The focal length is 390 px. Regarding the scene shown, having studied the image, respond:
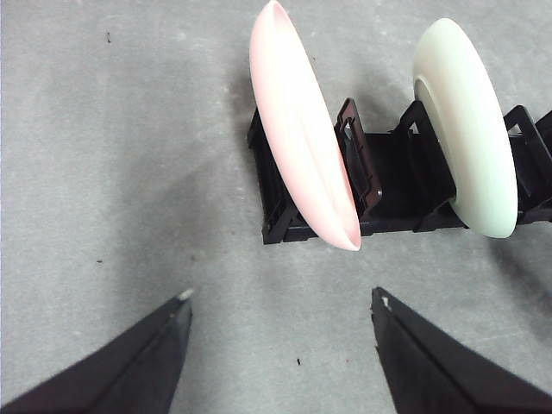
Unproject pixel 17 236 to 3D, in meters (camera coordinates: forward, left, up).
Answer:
(0.311, 0.209, -0.023)

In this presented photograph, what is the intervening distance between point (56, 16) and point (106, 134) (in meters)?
0.162

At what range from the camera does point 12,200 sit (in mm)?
322

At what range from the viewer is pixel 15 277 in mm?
298

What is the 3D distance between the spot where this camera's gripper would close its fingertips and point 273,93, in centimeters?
14.8

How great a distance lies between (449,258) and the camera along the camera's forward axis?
1.321ft

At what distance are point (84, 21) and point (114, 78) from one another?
0.085 metres

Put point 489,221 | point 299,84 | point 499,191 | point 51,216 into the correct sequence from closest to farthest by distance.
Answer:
1. point 499,191
2. point 489,221
3. point 51,216
4. point 299,84

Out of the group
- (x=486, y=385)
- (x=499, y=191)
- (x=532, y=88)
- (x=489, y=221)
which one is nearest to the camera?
(x=486, y=385)

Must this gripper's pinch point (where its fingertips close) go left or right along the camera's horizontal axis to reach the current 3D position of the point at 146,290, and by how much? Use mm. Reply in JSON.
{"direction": "left", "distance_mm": 111}

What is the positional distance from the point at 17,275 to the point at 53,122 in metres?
0.146

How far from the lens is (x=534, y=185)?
0.434 metres

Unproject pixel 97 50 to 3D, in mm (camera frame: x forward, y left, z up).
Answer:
(412, 193, 164)

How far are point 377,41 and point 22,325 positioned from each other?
20.05 inches

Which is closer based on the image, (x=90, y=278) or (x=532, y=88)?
(x=90, y=278)

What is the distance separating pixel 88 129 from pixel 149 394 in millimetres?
334

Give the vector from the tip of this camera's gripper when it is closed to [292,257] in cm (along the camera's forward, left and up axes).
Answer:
(23.9, -0.9, -1.7)

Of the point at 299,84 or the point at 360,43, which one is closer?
the point at 299,84

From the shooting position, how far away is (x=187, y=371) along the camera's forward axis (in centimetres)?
29.8

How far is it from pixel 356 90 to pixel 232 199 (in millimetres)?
224

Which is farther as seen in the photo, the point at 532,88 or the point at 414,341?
the point at 532,88

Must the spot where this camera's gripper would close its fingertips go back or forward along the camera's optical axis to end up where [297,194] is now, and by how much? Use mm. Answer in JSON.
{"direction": "forward", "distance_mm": 120}

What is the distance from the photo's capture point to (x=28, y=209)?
322 millimetres

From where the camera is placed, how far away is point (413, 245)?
40.0 cm

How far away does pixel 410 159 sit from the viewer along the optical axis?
41.5 cm

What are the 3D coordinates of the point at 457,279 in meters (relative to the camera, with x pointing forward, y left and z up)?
(0.393, -0.175, -0.072)

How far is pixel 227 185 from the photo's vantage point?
37.8cm
